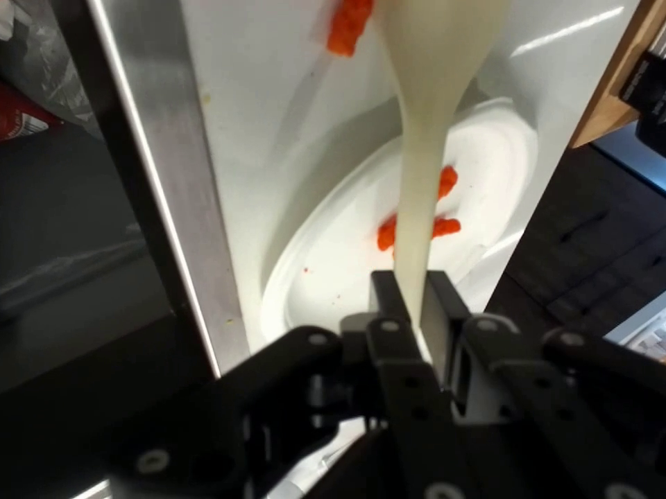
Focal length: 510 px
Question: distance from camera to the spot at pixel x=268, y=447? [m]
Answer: Measured from the camera, the spot at pixel x=268, y=447 is 0.10m away.

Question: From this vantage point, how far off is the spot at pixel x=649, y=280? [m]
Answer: The depth of the spot at pixel x=649, y=280 is 1.59m.

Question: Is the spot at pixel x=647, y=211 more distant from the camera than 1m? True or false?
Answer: true

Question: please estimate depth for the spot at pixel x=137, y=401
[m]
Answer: The distance between the lens and the spot at pixel x=137, y=401 is 0.27m.

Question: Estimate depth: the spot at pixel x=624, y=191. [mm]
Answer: In this image, the depth of the spot at pixel x=624, y=191 is roughly 1808mm.

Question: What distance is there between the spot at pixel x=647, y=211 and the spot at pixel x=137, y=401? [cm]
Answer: The straight-line distance between the spot at pixel x=647, y=211 and the spot at pixel x=137, y=401 is 190cm.

